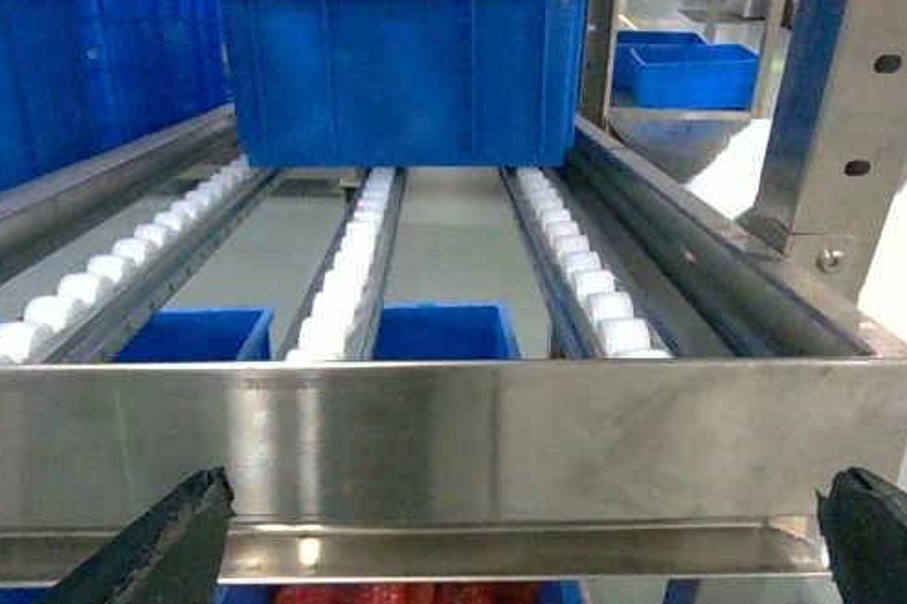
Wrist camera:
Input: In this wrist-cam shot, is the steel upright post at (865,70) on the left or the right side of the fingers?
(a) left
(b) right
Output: b
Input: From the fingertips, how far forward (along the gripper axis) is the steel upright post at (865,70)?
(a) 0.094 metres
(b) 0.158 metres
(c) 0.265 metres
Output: c
